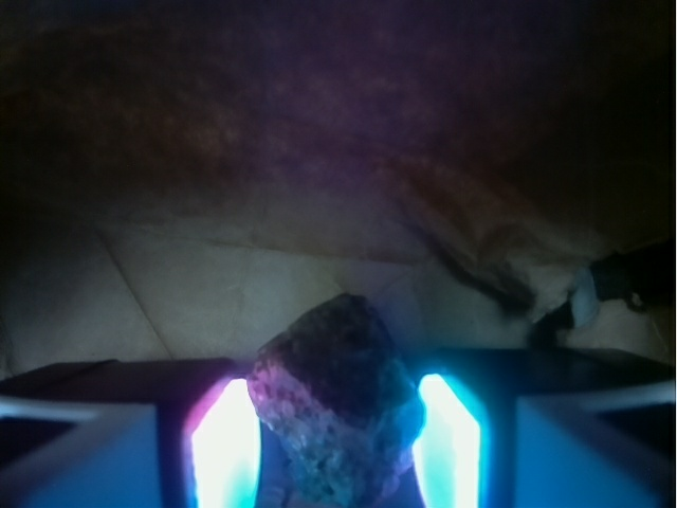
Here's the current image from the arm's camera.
The image puts pixel (419, 206) at a depth of 7.8cm.
From the viewpoint of this photo, pixel (183, 236) is 8.1cm away.
In the real scene, pixel (418, 188) and pixel (540, 339) are separated by 4.2cm, point to point.
Straight-line distance, pixel (183, 236) to pixel (467, 324): 6.8cm.
Pixel (418, 188) is at a depth of 7.8cm.
The camera sees pixel (90, 290) at a depth of 7.8cm.
From the viewpoint of this photo, pixel (168, 215) is 8.1cm away.
